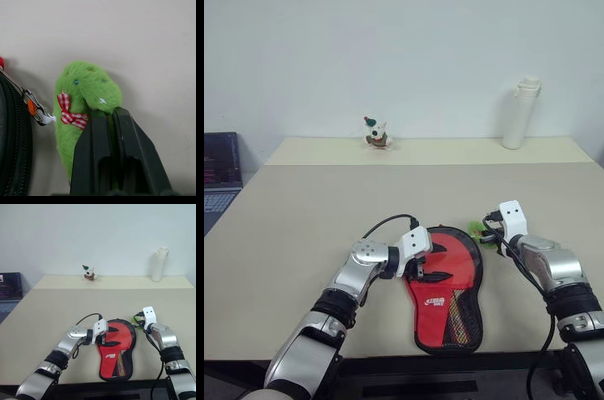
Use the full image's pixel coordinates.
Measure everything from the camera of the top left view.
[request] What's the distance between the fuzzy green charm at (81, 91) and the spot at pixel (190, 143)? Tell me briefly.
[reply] It's about 7.3 centimetres.
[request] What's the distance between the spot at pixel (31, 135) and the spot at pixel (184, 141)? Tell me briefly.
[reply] It's about 9.7 centimetres.
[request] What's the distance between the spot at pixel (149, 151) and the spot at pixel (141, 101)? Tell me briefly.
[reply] It's about 4.8 centimetres.
